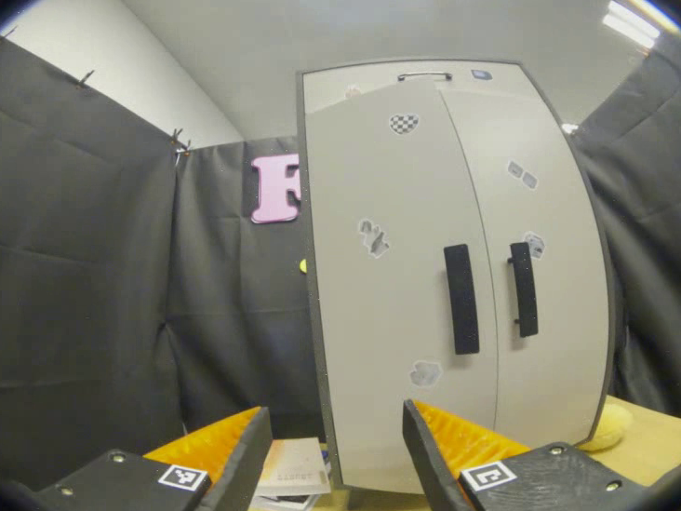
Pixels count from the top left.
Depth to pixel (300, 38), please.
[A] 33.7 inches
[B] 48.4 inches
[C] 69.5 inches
C
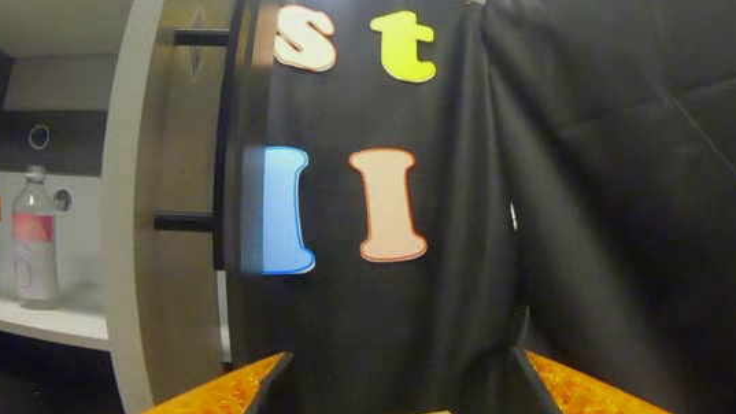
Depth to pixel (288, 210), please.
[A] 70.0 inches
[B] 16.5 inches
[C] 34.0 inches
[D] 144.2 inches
C
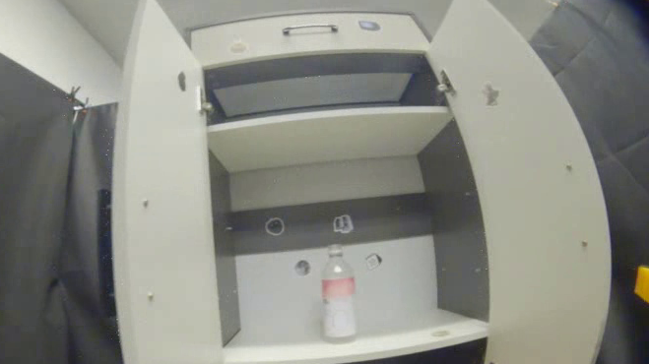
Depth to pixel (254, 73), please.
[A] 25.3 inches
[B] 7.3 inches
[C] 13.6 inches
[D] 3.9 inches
A
